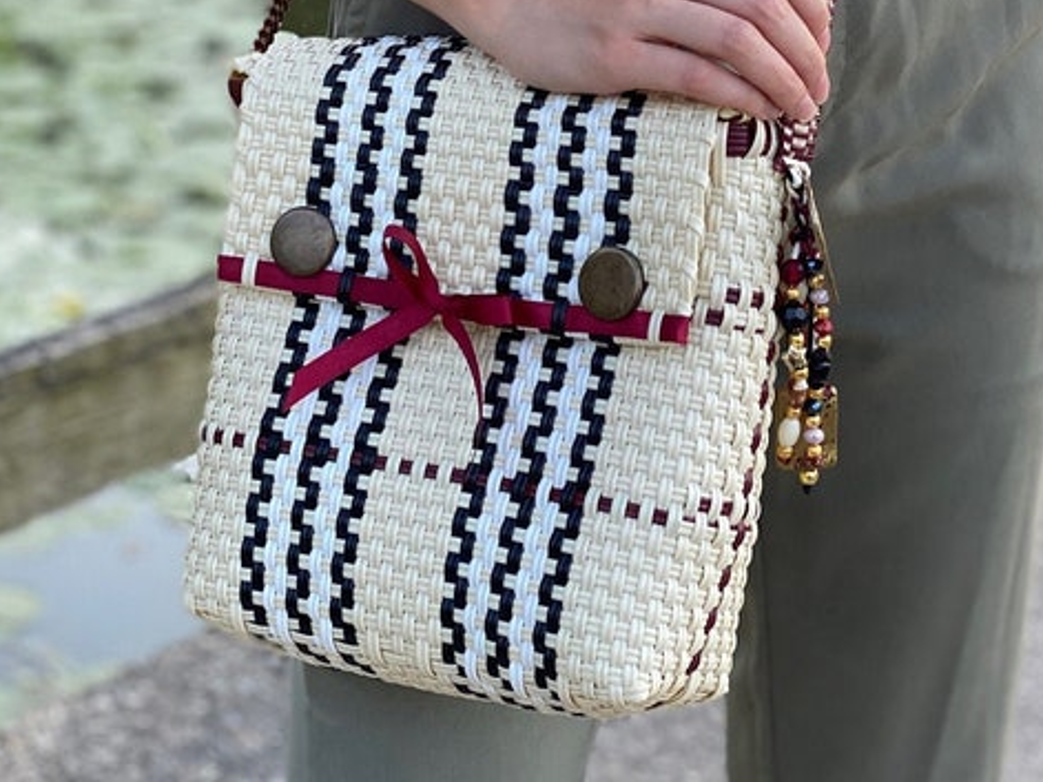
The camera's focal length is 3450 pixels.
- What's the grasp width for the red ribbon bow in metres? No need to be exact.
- 0.1 m.
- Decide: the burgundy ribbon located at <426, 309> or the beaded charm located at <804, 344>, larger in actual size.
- The burgundy ribbon.
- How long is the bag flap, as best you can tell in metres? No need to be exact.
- 0.2 m.
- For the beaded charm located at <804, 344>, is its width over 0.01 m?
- Yes.
